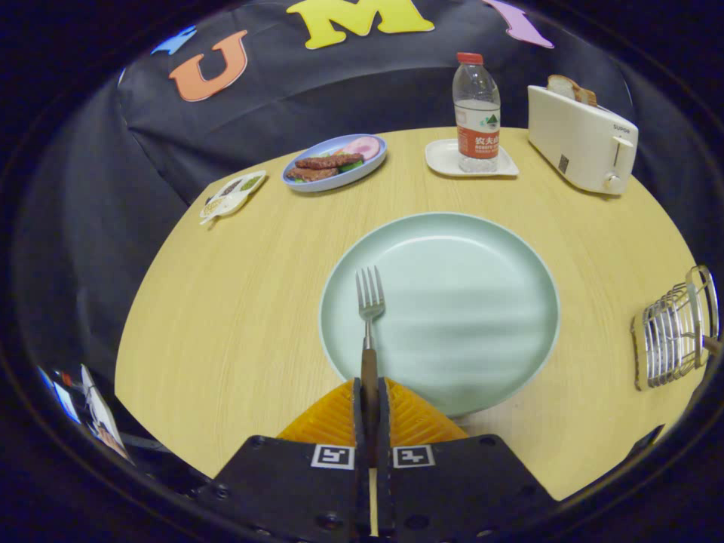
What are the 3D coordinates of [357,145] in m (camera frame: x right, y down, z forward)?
(-0.014, -0.305, 0.450)

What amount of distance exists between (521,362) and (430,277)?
0.127m

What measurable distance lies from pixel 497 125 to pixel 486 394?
1.187ft

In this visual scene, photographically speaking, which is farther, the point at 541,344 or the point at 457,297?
the point at 457,297

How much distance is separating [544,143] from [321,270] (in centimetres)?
44.1

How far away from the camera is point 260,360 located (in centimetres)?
23.0

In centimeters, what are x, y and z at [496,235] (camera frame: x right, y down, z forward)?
(13.7, -4.3, 21.9)

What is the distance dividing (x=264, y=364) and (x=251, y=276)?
5.79 inches

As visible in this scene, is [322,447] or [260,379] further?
[260,379]

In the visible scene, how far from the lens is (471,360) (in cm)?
17.3

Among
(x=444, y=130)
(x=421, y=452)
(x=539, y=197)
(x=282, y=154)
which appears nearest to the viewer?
(x=421, y=452)

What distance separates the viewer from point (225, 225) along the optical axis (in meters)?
0.438

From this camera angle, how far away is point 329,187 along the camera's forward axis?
14.67 inches

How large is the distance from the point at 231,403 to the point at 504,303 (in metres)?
0.310

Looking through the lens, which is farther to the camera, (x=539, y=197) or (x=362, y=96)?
(x=362, y=96)

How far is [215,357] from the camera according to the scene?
247mm

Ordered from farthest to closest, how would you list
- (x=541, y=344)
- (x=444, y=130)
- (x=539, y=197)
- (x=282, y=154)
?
(x=282, y=154) > (x=444, y=130) > (x=539, y=197) > (x=541, y=344)

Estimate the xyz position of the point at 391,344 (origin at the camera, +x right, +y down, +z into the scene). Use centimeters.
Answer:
(2.6, 7.3, 20.3)

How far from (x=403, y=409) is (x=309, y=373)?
13.2 cm

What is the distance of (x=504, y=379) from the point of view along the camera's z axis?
5.83 inches

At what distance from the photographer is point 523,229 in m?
0.240

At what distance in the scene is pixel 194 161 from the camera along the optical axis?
2.187 feet

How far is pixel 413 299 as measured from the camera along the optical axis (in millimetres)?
223
